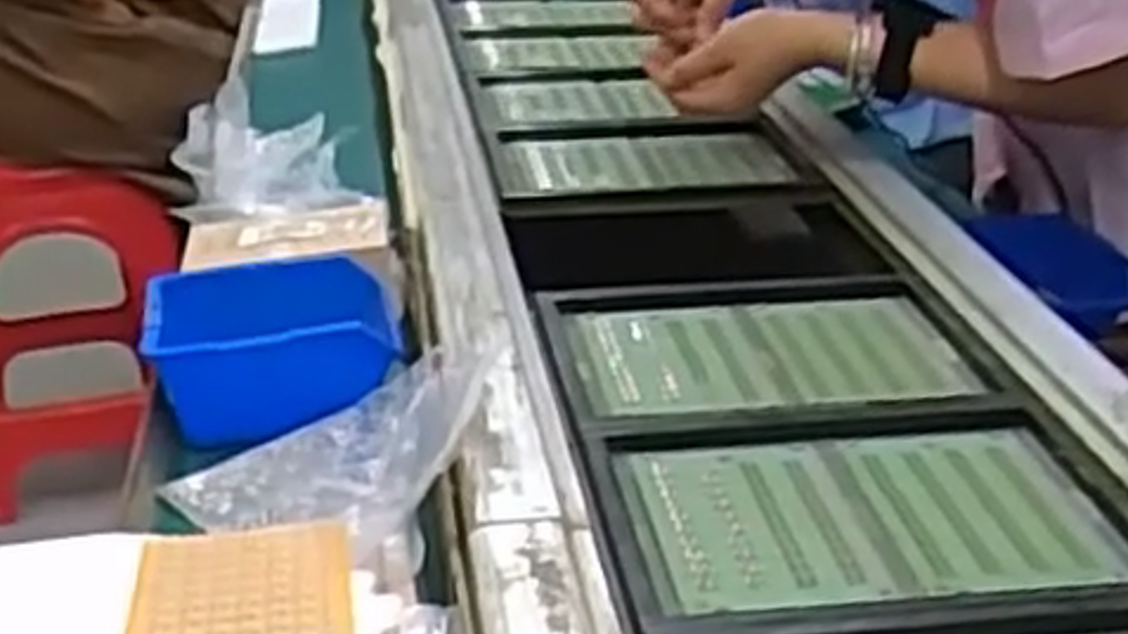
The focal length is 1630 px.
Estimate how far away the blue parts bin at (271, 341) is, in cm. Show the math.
Edge pixels: (140, 351), (403, 351)
Actual size ≈ 14.7 cm
Size in the image = 403 - 140 = 263 px
Distance = focal length * actual size / size in the image = 1630 * 14.7 / 263 = 91.1 cm
